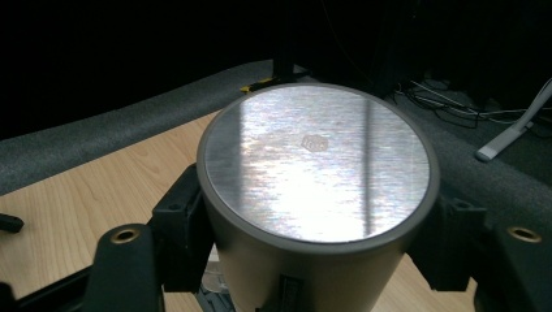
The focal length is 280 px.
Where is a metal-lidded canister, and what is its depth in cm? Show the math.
Pixel: (319, 168)
Edges: (206, 197), (435, 197)
Size in pixels = 435 - 206 = 229 px
Actual size ≈ 5.0 cm
Depth = focal length × actual size / size in pixels = 280 × 5.0 / 229 = 6.1 cm
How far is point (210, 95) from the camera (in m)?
1.50
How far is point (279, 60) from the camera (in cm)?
160.2
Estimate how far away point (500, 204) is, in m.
1.20
